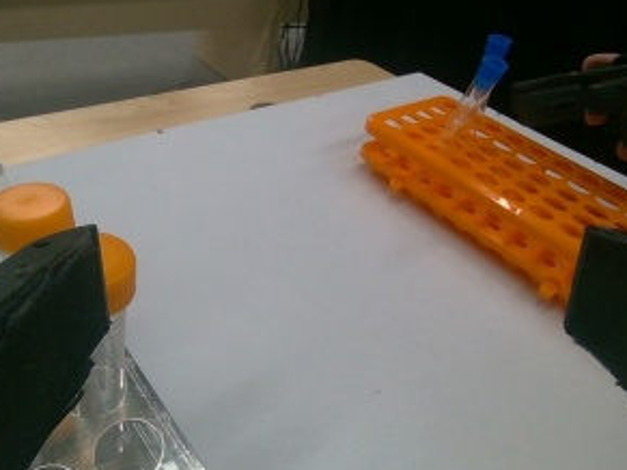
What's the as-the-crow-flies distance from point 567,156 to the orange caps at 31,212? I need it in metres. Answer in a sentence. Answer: They're about 0.541 metres apart.
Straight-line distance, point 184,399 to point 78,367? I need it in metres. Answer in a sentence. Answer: The distance is about 0.158 metres.
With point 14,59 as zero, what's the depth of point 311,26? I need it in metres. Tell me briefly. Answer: Looks like -0.386 metres.
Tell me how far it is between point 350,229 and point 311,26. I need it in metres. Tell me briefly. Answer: Just about 1.280 metres.
